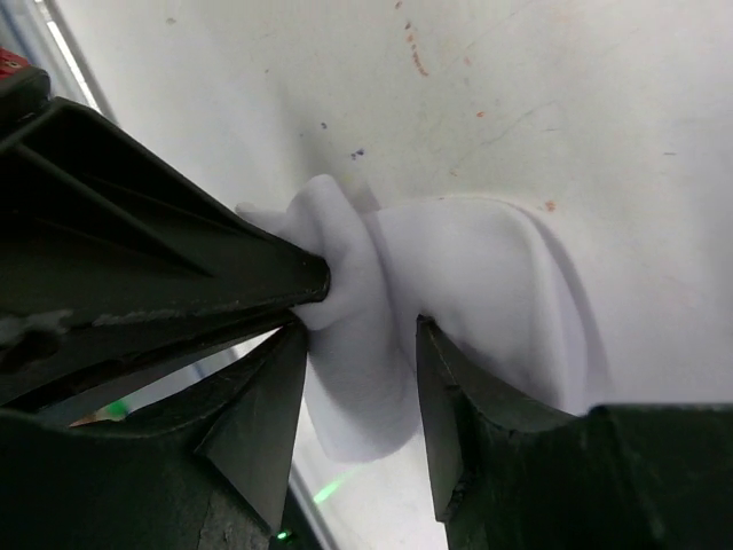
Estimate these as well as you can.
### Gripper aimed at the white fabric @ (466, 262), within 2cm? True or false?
false

